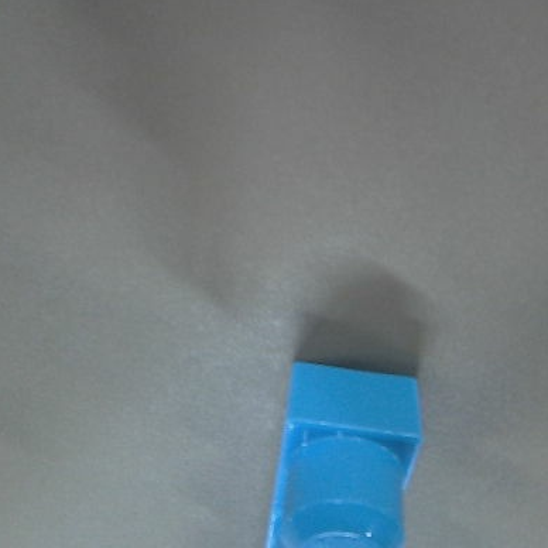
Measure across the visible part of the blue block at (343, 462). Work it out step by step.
Actual span ≈ 3.0 cm
Edge pixels: (281, 453), (409, 472)
Span in the image = √((409 - 281)² + (472 - 453)²) = 129 px
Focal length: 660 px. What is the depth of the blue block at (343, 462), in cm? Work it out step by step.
Distance = focal length × actual span / span in the image = 660 × 3.0 / 129 = 15.3 cm
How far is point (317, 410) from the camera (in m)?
0.15
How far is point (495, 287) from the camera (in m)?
0.15
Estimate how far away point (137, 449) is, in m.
0.19
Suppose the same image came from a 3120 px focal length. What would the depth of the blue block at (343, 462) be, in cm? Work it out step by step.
Distance = focal length × actual span / span in the image = 3120 × 3.0 / 129 = 72.6 cm
